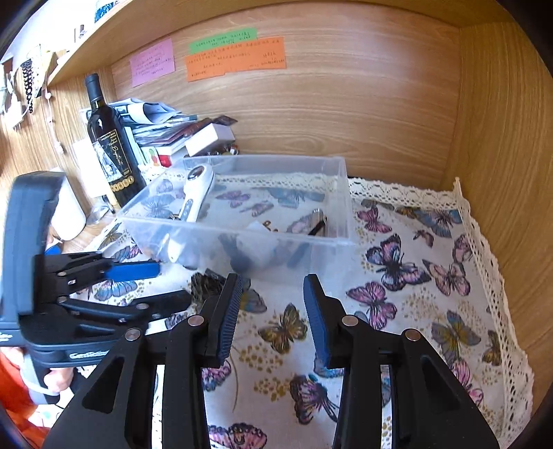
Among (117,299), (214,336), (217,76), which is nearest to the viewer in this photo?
(214,336)

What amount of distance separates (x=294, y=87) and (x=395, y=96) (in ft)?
0.578

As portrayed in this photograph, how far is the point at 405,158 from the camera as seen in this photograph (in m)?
0.325

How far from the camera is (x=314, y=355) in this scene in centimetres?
15.3

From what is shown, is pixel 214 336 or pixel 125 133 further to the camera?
pixel 125 133

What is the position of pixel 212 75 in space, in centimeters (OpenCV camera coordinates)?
(-11.5, -30.0, 32.6)

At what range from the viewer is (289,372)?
0.144 metres

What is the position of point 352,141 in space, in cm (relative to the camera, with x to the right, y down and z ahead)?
(14.7, -16.0, 34.5)

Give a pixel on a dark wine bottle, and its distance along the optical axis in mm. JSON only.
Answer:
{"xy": [111, 142], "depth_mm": 274}

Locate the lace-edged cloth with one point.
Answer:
(415, 276)

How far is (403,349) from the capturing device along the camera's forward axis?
58 mm

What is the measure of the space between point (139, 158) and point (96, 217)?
0.579 feet

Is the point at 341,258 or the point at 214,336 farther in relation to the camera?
the point at 341,258

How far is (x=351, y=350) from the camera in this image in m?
0.063

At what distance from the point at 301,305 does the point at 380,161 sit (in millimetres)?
310

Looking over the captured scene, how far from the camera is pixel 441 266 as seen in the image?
0.643 feet

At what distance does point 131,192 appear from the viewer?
347 mm

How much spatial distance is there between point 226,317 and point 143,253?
22.9 cm

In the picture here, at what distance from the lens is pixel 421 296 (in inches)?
6.87
